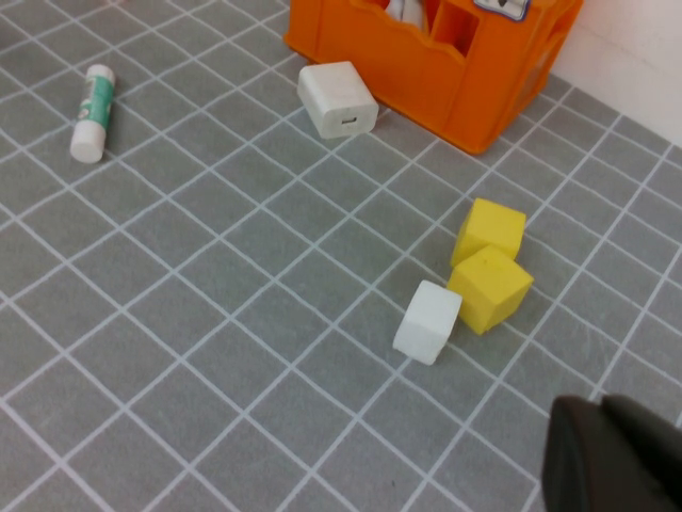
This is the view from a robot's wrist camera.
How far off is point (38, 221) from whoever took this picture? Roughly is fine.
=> Around 42 centimeters.
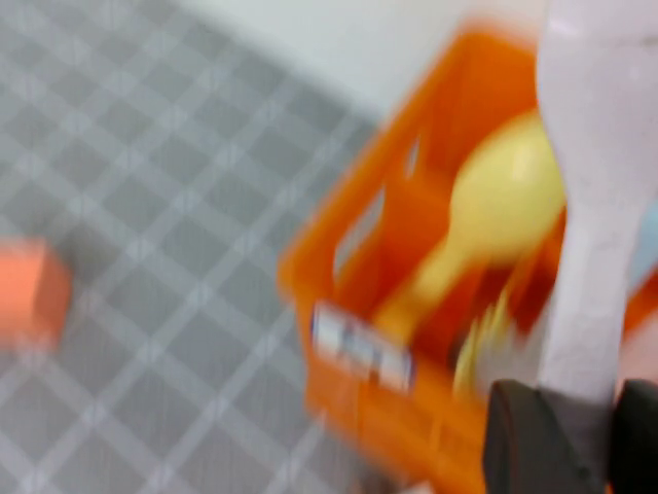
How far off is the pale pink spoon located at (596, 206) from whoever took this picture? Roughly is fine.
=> Around 12 centimeters.
